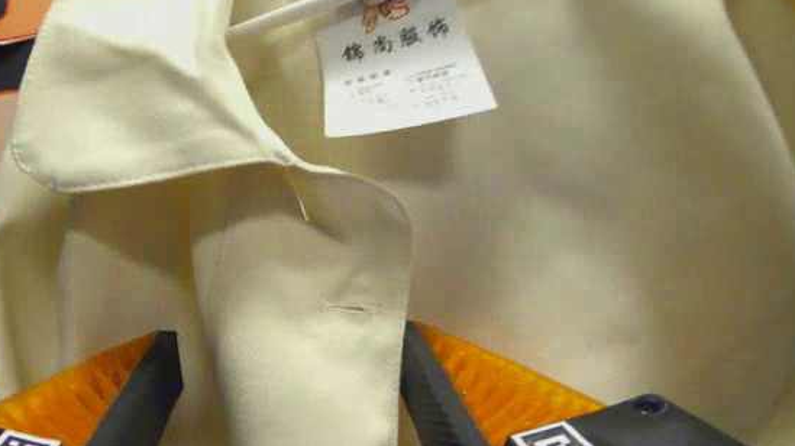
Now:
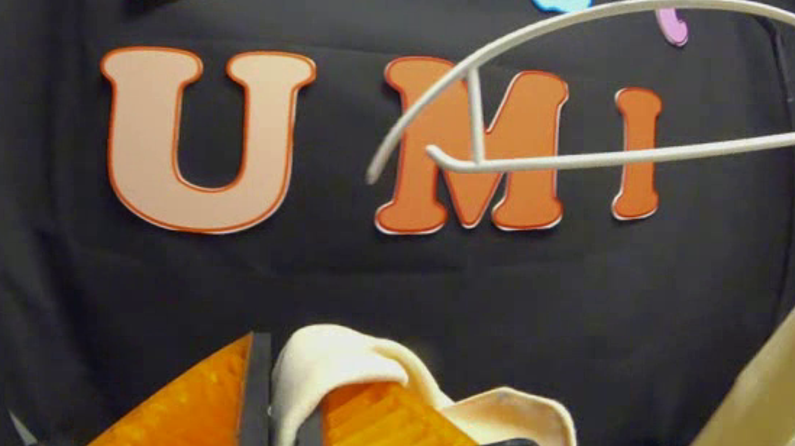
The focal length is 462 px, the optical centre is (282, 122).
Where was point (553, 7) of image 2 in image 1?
out of view
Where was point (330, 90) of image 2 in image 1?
hidden
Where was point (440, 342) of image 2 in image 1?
hidden
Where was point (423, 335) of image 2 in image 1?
hidden
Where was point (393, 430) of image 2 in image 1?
on the gripper
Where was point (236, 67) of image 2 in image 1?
hidden
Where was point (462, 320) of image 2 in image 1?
hidden
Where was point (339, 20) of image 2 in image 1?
hidden
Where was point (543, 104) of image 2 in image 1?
hidden
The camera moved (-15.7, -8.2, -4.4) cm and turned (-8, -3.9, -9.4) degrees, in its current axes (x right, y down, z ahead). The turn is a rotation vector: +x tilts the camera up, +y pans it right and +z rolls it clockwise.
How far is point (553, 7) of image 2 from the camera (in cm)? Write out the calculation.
Match in image 1: out of view, so can't triangulate
Depth by eye ≈ 75.9 cm
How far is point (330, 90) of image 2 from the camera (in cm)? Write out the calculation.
Match in image 1: hidden, so can't triangulate
Depth by eye ≈ 70.8 cm
